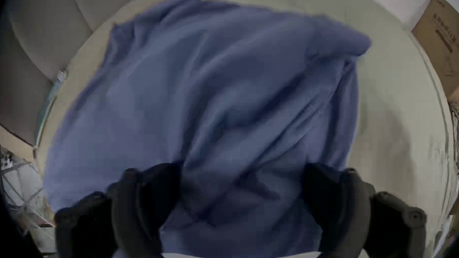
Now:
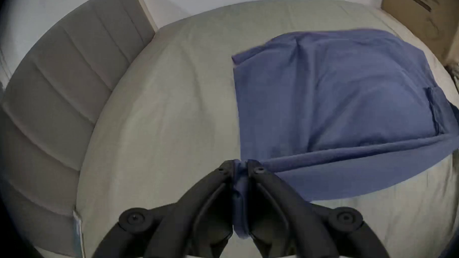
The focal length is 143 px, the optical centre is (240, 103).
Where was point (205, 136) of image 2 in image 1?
[287, 4]
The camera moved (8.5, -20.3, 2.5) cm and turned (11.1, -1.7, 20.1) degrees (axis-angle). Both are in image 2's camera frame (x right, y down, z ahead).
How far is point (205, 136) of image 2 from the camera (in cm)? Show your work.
Match in image 1: (287, 4)
Lens distortion: too large to triangulate
Depth ≈ 21.1 cm
